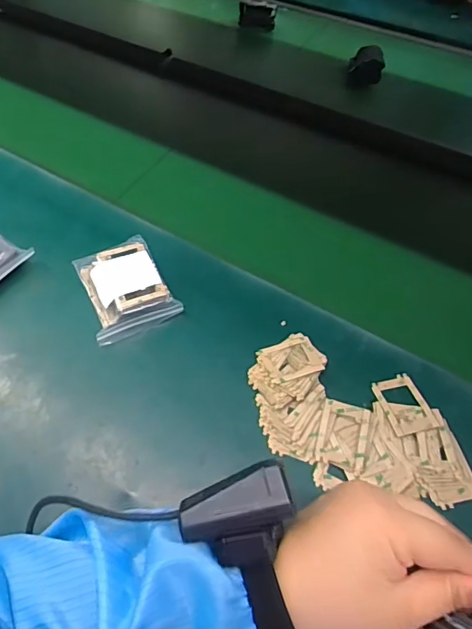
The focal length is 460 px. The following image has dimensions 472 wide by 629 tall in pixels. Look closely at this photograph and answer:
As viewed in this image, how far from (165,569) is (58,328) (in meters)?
0.28

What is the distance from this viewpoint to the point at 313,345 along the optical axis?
0.48 m

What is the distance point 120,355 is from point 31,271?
0.15m

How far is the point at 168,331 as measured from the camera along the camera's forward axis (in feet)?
1.57

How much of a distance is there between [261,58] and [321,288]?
0.53m

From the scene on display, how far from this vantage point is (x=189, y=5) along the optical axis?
100.2cm

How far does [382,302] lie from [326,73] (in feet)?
1.54

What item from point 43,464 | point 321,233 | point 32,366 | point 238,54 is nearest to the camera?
point 43,464

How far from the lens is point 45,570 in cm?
31.2

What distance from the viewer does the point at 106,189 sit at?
1.915 feet

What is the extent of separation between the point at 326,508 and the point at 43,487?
24.2 centimetres

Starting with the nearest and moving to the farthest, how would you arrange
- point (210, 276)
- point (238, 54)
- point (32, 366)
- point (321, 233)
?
point (32, 366) < point (210, 276) < point (321, 233) < point (238, 54)

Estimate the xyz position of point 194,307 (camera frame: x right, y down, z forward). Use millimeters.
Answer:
(-45, -10, 491)

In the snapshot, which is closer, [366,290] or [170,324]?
[170,324]

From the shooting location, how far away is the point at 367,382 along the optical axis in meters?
0.46

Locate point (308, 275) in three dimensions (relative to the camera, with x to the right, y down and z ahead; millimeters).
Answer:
(95, -55, 623)

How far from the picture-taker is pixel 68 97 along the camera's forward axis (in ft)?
4.06

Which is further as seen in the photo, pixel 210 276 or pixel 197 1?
pixel 197 1

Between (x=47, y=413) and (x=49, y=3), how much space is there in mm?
1233

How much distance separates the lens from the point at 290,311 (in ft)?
1.63

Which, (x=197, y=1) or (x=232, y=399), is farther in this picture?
(x=197, y=1)

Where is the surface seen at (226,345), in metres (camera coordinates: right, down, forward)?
(-0.011, 0.028, 0.472)

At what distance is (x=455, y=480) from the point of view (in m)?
0.42
